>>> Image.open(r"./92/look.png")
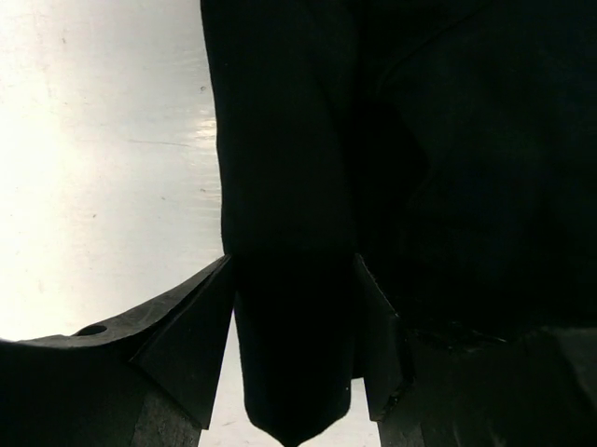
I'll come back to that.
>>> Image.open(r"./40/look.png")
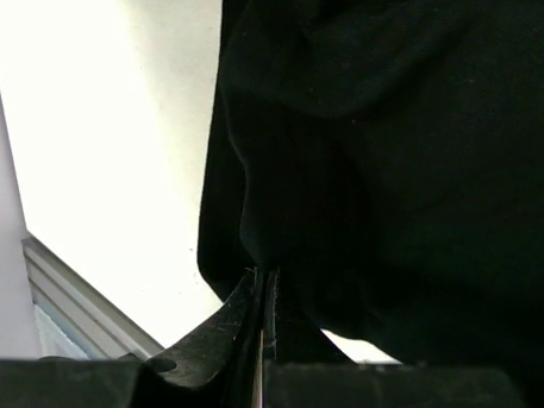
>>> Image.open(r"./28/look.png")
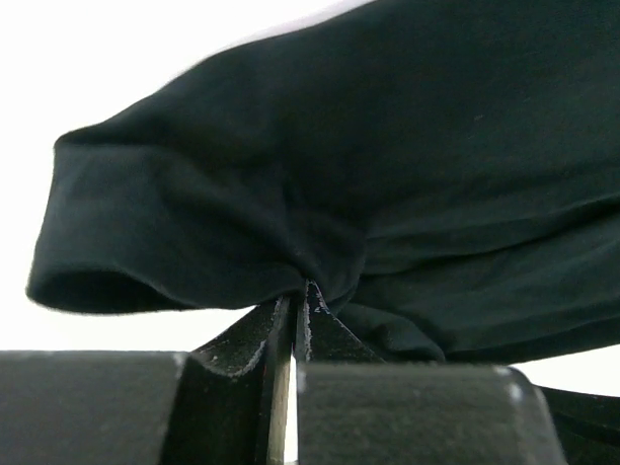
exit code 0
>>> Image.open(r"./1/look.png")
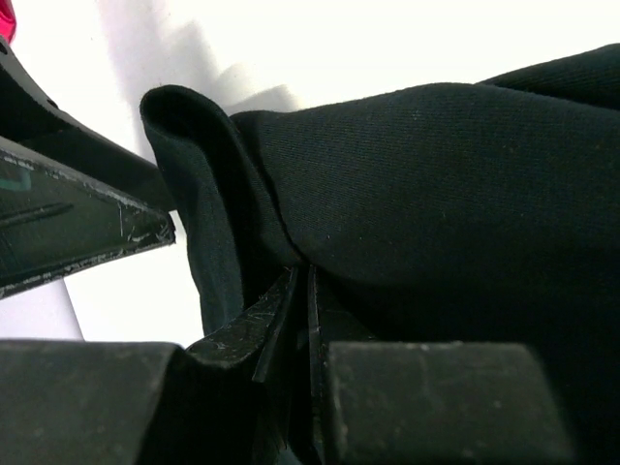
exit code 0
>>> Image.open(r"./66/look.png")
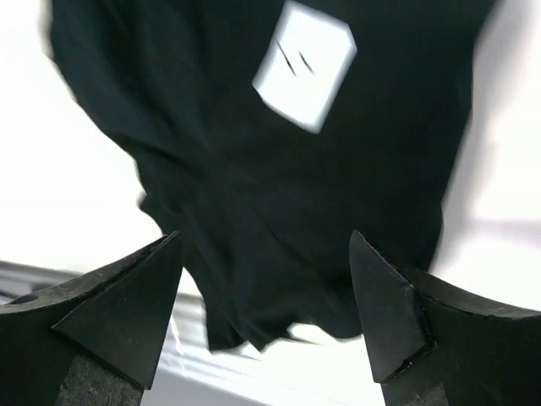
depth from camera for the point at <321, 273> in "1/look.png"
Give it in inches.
5in

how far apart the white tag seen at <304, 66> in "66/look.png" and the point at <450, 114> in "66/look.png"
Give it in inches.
3in

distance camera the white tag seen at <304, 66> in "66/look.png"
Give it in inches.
8in

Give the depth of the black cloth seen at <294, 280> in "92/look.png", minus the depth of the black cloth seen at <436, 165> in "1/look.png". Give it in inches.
2in

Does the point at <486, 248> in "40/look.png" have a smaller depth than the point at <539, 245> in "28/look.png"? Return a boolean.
True

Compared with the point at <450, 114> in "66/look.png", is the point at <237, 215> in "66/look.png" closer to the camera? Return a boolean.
False

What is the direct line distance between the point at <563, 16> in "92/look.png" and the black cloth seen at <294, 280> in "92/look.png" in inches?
6in

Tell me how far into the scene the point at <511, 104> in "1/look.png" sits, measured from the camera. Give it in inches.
3in

